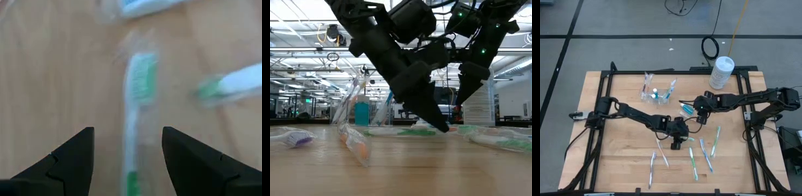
| the wrapped green toothbrush at (x=137, y=101) left-right offset from the jaws | Right by 0.7 centimetres. |
| camera-to-wrapped green toothbrush at (x=137, y=101) distance | 12.2 centimetres. |
| the wrapped green toothbrush at (x=137, y=101) height off gripper centerline, wrist view | Up by 1.1 centimetres. |
